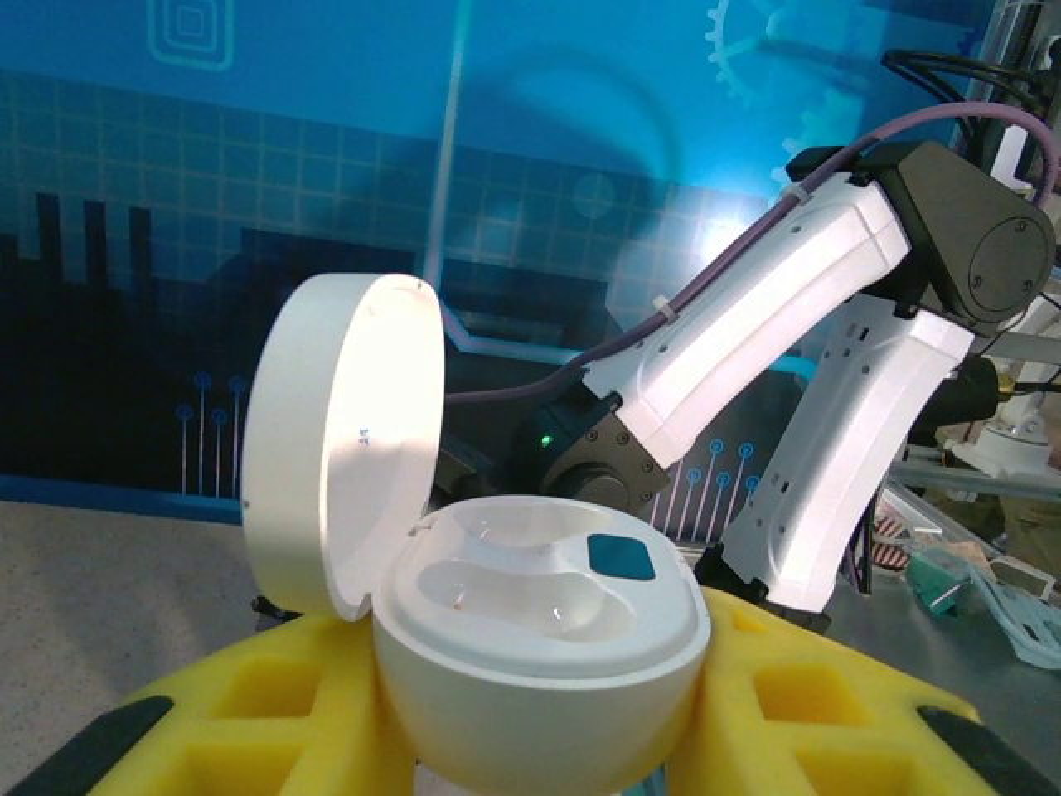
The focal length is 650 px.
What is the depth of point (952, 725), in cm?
5.8
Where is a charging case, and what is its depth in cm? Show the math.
Position in the image: (542, 626)
Opposite edges: (264, 352), (655, 767)
Apparent size = √((655 − 264)² + (767 − 352)²) = 570 px
Real size ≈ 5.8 cm
Distance = focal length × real size / apparent size = 650 × 5.8 / 570 = 6.6 cm
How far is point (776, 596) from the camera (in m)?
0.40
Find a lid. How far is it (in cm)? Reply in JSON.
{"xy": [377, 355], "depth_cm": 8.5}
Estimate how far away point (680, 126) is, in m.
0.64
